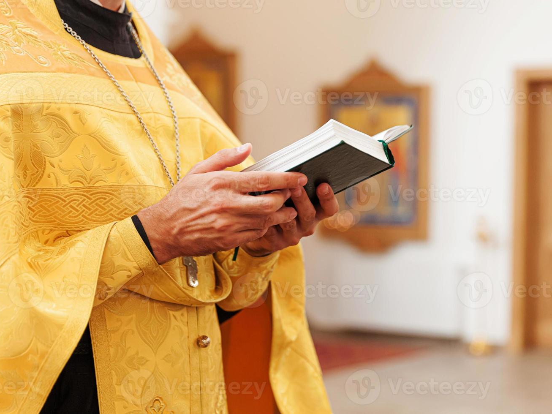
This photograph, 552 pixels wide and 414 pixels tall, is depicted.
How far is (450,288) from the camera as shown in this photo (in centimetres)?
629

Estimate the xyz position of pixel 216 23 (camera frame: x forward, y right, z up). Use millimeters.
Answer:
(6988, -660, 2038)

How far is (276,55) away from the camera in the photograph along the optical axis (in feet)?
22.3

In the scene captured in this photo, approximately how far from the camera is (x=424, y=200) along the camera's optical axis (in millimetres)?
6363

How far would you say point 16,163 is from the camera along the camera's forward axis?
109 cm

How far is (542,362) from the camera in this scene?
5.65m

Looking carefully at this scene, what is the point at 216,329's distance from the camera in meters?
1.38

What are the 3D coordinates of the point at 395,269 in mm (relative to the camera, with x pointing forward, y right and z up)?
(6516, 1241, -645)

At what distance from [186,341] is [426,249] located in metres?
5.40

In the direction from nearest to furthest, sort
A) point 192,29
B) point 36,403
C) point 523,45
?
1. point 36,403
2. point 523,45
3. point 192,29

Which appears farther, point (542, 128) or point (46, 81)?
point (542, 128)

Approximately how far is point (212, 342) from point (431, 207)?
5.31 meters

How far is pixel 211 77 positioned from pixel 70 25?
584cm

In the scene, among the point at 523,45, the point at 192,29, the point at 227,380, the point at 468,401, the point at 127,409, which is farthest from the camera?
the point at 192,29

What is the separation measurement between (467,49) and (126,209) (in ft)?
18.1

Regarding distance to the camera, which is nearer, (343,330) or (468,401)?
(468,401)

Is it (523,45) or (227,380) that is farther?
(523,45)

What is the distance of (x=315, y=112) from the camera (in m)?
6.77

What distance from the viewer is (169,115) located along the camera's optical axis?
54.9 inches

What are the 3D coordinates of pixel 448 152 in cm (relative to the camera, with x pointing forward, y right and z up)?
(623, 171, 54)

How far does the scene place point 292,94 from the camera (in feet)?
22.4

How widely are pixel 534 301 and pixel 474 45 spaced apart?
255 centimetres

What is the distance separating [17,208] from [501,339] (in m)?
5.81
